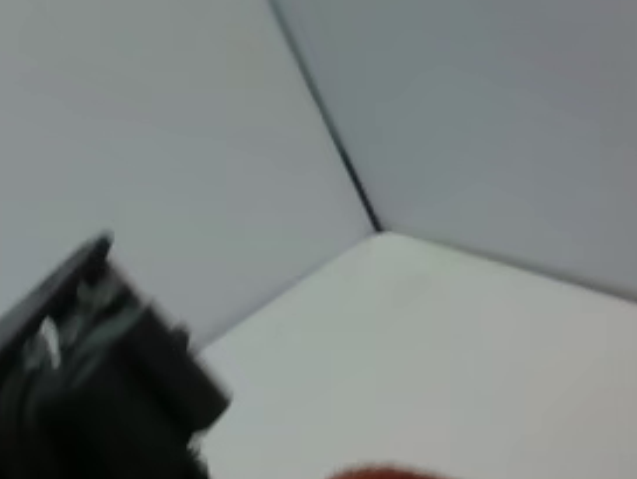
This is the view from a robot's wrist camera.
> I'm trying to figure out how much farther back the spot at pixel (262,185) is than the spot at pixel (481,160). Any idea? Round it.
Around 15 cm.
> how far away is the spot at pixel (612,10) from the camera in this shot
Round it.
Around 65 cm.
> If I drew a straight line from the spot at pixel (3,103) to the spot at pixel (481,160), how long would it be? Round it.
Around 29 cm.
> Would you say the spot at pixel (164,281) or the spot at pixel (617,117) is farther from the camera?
The spot at pixel (164,281).
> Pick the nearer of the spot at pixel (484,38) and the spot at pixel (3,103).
The spot at pixel (484,38).
